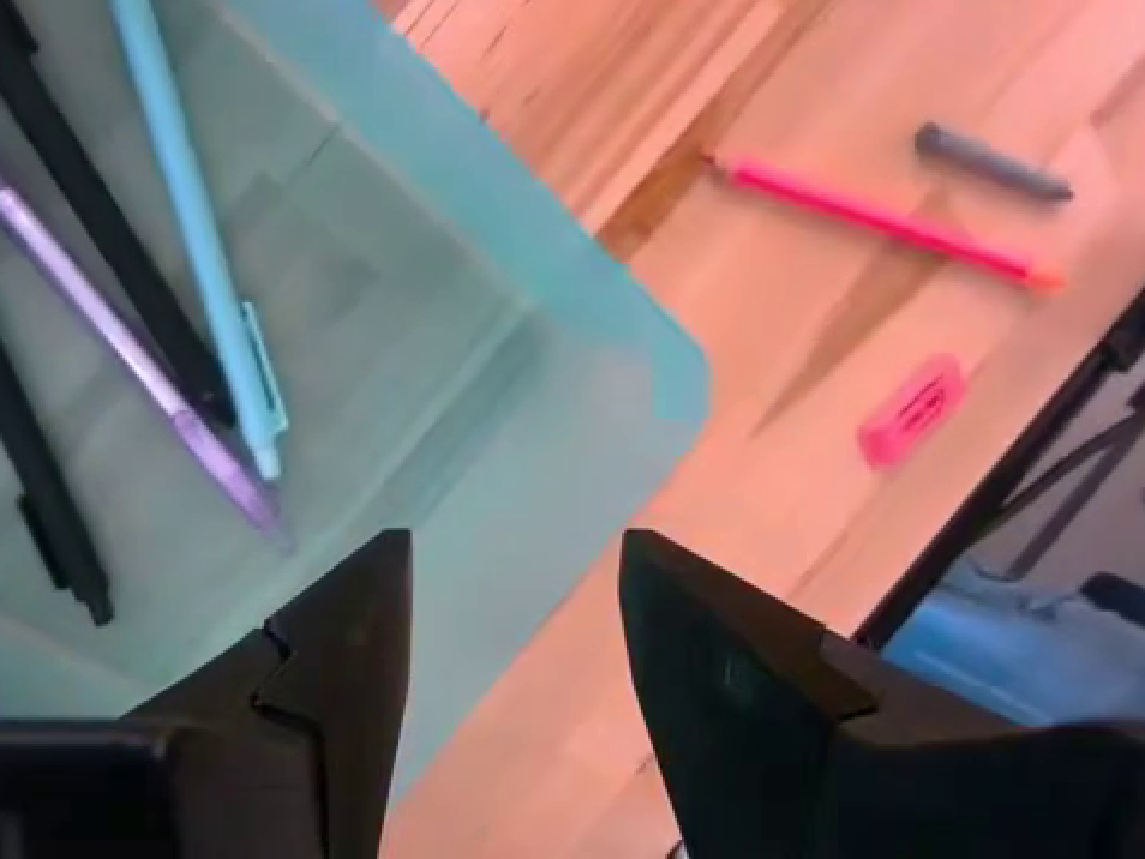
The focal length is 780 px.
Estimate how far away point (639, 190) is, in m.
0.25
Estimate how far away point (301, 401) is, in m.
0.23
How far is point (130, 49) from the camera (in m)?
0.19
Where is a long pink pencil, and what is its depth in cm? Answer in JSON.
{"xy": [754, 176], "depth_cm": 26.1}
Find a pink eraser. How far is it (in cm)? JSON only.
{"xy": [898, 425], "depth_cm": 31.8}
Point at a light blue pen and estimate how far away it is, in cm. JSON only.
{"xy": [231, 315], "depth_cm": 21.2}
